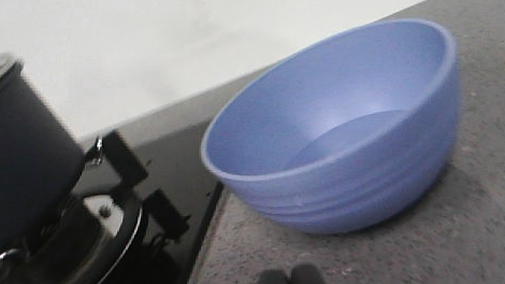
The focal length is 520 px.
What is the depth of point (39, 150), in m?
0.342
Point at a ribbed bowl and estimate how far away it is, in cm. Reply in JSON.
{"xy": [340, 136], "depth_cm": 34.9}
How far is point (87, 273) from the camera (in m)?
0.366
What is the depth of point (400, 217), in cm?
28.9
